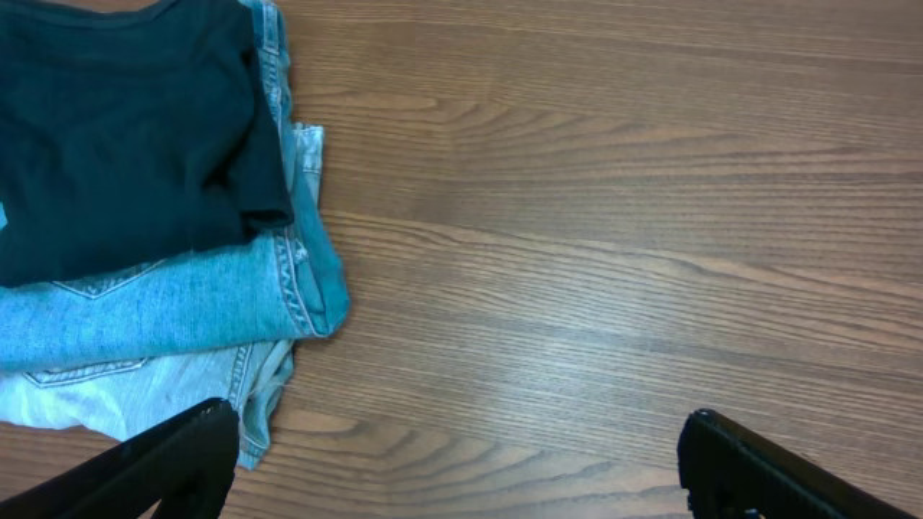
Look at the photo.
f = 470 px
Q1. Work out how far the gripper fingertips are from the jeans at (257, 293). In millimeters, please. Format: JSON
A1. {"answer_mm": 246}

